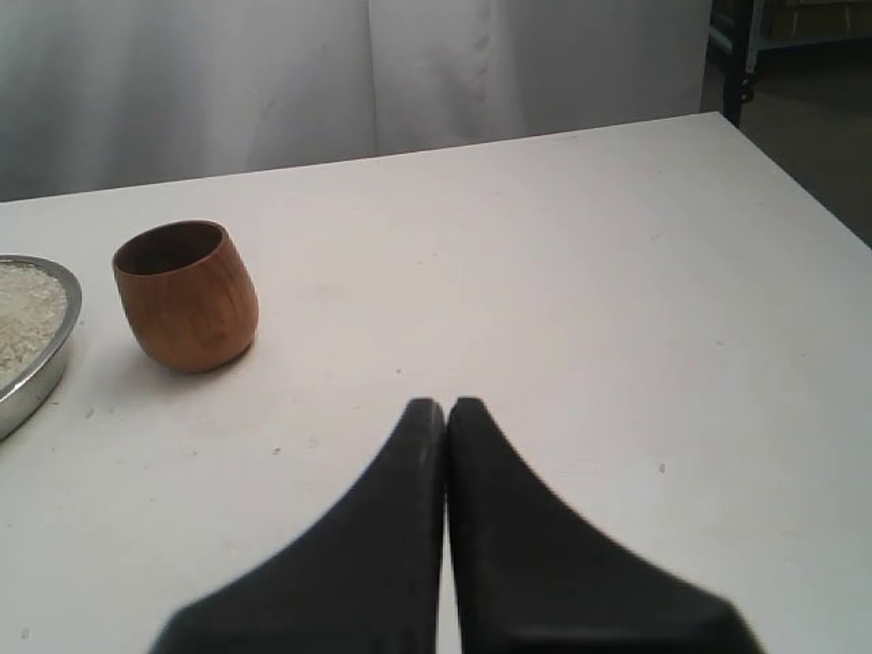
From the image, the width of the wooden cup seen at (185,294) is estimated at 7 centimetres.
